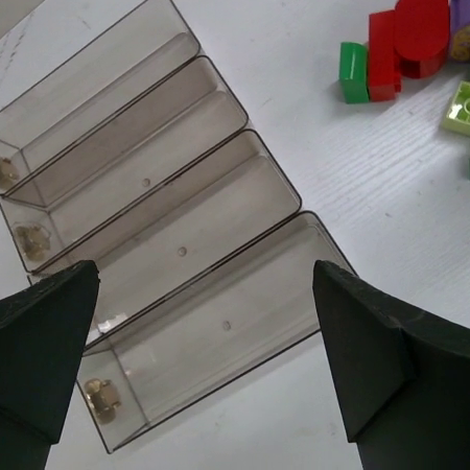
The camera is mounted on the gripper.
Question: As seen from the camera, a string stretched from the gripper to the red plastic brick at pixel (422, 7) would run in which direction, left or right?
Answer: right

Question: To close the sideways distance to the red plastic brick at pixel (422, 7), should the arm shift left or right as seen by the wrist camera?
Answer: right

